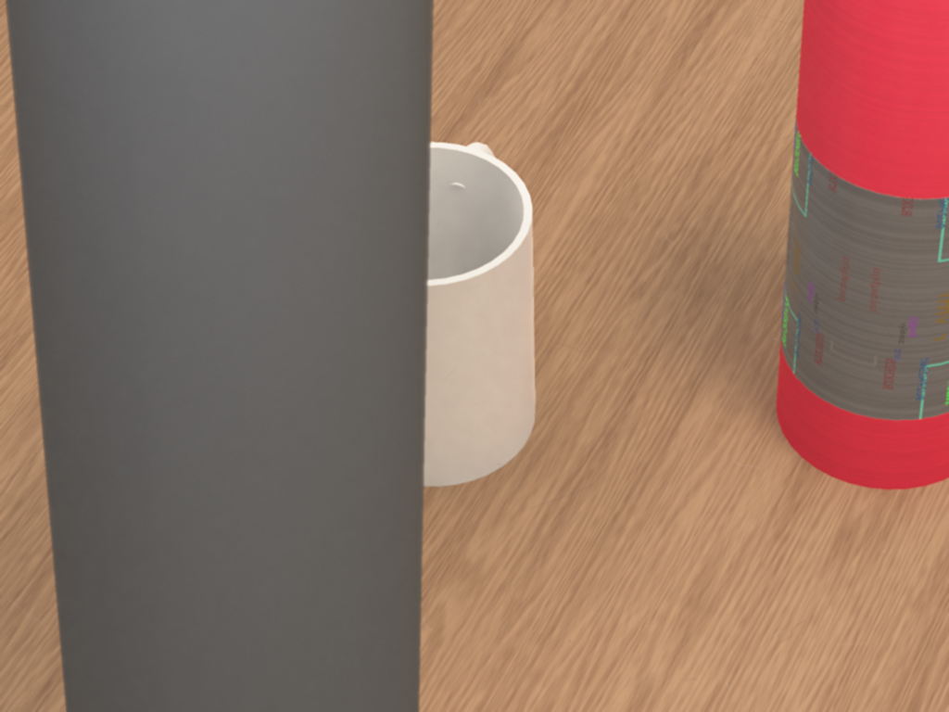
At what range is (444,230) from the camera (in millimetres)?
1171

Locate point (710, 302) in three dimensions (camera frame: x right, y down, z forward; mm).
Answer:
(100, -23, 1234)

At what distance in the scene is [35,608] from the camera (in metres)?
1.124

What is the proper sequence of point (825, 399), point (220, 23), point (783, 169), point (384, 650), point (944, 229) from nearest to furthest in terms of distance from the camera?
point (220, 23) < point (384, 650) < point (944, 229) < point (825, 399) < point (783, 169)

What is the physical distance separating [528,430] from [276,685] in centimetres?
57.4

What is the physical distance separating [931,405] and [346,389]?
59.0cm

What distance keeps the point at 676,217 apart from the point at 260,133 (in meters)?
0.759

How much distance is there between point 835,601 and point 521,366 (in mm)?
152

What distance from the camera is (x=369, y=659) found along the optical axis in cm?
62.2

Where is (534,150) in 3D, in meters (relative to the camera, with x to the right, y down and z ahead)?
(0.027, -0.092, 1.306)

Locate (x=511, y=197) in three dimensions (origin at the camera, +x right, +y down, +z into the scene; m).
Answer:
(0.014, -0.062, 1.134)

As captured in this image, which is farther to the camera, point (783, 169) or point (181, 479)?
point (783, 169)

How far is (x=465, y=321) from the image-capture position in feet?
3.617

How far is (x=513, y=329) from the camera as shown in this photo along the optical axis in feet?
3.691

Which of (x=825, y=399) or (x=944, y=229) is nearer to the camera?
(x=944, y=229)

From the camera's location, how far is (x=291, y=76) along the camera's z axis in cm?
51.9

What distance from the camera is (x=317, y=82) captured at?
52.2 centimetres

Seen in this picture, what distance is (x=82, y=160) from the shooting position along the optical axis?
53.5 centimetres

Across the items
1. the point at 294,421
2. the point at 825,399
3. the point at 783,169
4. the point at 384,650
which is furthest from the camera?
the point at 783,169

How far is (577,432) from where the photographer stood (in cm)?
118.3

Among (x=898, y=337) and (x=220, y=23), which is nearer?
(x=220, y=23)

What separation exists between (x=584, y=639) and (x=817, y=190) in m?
0.192

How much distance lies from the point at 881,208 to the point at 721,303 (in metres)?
0.187
